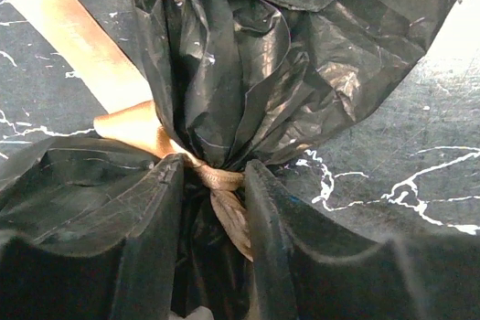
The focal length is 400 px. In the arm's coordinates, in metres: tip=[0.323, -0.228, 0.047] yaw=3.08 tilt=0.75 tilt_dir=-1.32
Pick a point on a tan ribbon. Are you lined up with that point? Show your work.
Tan ribbon: pixel (47, 4)
Spot straight below the gripper: (212, 164)
Gap right in the picture ≈ -0.093 m
Gap up in the picture ≈ 0.064 m
Picture right, in the arm's axes = (cos(yaw), sin(yaw)) = (cos(3.08), sin(3.08)) = (-0.998, 0.062)
Picture up, in the arm's axes = (-sin(yaw), cos(yaw)) = (-0.062, -0.998)
Move = gap right × picture right + gap up × picture up = -0.093 × (-0.998, 0.062) + 0.064 × (-0.062, -0.998) = (0.089, -0.070) m
New position = tip + move = (0.323, -0.228) + (0.089, -0.070) = (0.412, -0.298) m
Length of the move = √(0.089² + (-0.070)²) = 0.113 m
Lined up (within 0.02 m)? 0.113 ≥ 0.02, so no
